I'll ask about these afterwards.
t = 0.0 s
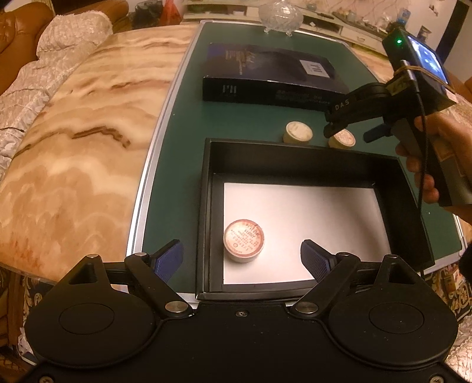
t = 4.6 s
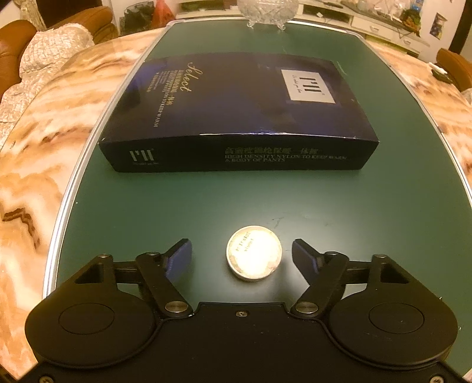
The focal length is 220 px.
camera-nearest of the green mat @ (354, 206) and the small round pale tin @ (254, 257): the small round pale tin
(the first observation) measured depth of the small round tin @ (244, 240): 8.2 inches
